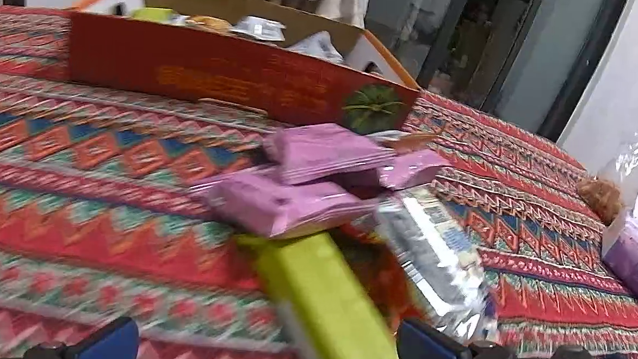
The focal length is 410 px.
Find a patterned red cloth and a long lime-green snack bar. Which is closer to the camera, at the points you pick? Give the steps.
Patterned red cloth: at (13, 208), depth: about 20.3 cm
Long lime-green snack bar: at (336, 328), depth: about 18.2 cm
Comparison: 18.2 < 20.3
Closer: long lime-green snack bar
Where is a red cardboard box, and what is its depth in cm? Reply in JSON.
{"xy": [113, 50], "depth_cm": 31.2}
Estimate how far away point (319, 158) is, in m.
0.252
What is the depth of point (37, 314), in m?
0.163
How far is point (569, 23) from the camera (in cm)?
172.9
